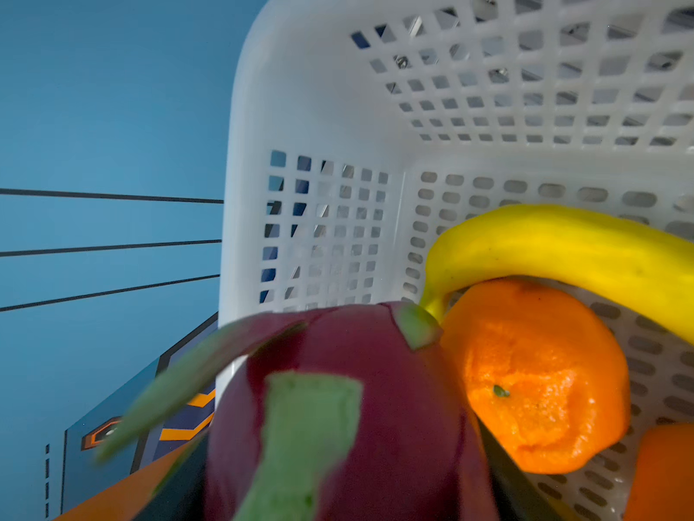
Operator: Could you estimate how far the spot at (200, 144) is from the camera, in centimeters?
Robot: approximately 18.2 cm
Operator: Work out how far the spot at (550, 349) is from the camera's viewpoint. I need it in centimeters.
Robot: approximately 10.5 cm
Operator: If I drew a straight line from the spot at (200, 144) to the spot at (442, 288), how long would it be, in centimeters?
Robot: approximately 16.4 cm
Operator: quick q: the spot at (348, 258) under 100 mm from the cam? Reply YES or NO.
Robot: NO
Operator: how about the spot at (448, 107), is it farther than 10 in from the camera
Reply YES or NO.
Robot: NO
